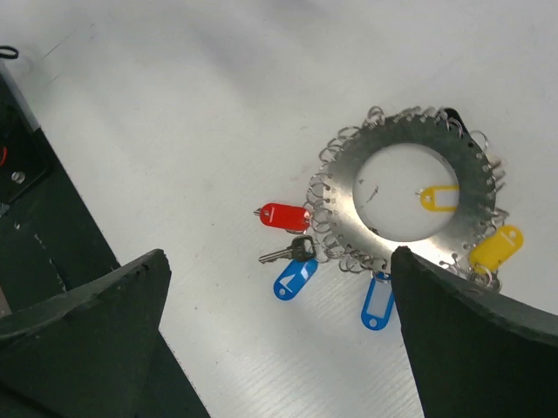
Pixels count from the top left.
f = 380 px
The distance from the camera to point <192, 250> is 35.7 cm.
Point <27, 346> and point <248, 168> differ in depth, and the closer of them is point <27, 346>.
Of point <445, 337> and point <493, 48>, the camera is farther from point <493, 48>.
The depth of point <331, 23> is 38.1 cm.
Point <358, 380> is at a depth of 29.5 cm.
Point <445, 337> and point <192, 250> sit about 28.7 cm from each other.
